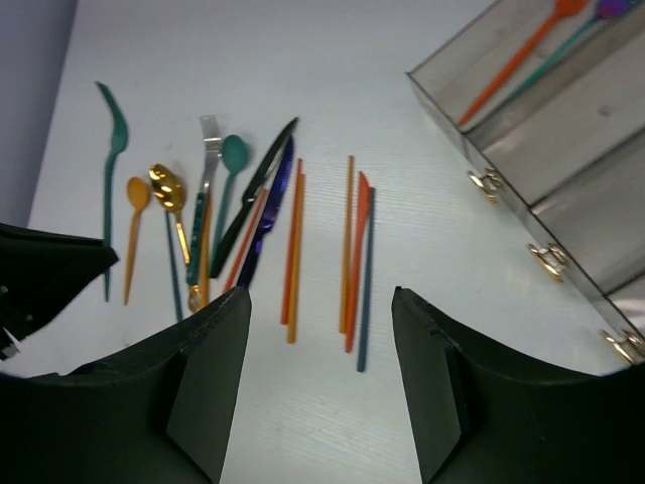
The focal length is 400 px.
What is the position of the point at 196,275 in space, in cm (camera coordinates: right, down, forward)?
(-15.3, 4.4, 49.3)

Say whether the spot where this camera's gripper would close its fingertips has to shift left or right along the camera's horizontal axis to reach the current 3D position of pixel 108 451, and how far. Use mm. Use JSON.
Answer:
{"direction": "left", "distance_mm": 31}

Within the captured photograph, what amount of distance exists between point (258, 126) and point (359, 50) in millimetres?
148

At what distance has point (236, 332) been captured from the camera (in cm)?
12.8

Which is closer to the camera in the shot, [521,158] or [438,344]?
[438,344]

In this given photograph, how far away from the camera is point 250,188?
47.8cm

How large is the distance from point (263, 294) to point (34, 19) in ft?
2.088

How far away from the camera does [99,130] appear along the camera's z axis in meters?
0.618

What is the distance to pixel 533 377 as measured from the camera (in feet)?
0.211

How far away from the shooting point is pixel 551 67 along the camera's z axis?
1.172ft

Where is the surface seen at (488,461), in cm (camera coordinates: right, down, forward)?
(2.8, 3.7, 6.5)

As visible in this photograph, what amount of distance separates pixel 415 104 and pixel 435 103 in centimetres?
7.8

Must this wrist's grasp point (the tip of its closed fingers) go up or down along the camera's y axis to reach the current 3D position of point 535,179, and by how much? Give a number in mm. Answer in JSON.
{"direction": "up", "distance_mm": 75}

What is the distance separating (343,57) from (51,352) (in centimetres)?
58.9

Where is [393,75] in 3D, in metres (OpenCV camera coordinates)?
(0.080, -0.178, 0.426)

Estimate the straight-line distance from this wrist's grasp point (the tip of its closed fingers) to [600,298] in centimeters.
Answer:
25.1

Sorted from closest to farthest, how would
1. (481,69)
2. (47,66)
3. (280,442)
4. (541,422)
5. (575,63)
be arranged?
1. (541,422)
2. (575,63)
3. (481,69)
4. (280,442)
5. (47,66)

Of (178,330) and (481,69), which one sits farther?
(481,69)

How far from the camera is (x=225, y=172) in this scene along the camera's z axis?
50.2 cm

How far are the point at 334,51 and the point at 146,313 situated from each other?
0.405 meters

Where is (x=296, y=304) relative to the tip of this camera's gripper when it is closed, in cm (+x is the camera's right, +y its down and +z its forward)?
(-2.4, 4.9, 28.5)

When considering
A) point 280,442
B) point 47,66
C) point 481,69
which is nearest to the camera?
point 481,69

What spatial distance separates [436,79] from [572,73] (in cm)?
11.7

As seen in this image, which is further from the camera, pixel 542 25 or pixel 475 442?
pixel 542 25

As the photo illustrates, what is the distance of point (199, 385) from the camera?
91mm

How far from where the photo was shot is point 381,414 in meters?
0.380

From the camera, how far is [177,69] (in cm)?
56.4
